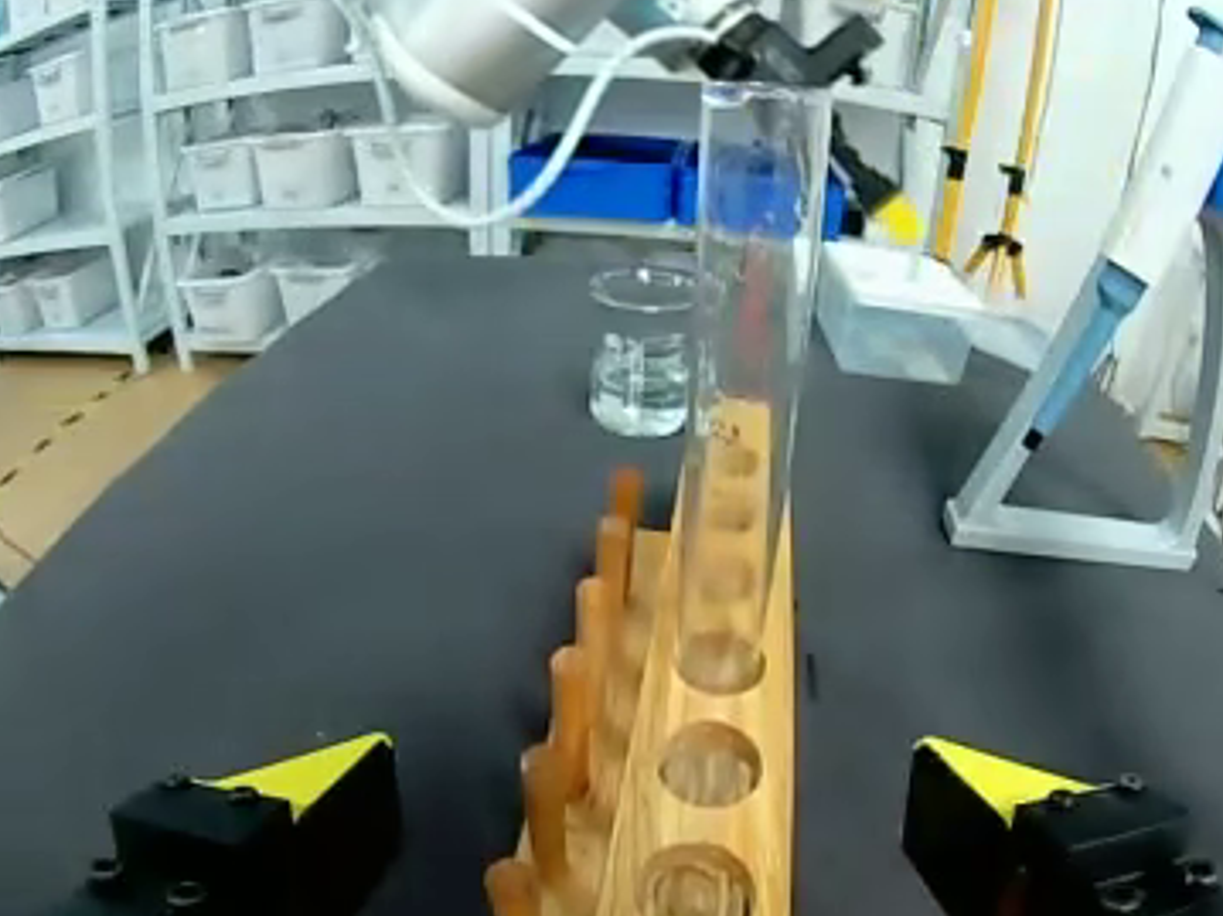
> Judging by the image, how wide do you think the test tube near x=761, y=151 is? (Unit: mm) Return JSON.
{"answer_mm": 18}
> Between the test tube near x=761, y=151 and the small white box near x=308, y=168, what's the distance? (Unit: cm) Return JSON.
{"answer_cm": 206.9}
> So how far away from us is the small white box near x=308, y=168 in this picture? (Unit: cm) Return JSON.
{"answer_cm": 169.2}
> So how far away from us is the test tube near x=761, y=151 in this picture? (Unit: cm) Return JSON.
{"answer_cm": 9.6}
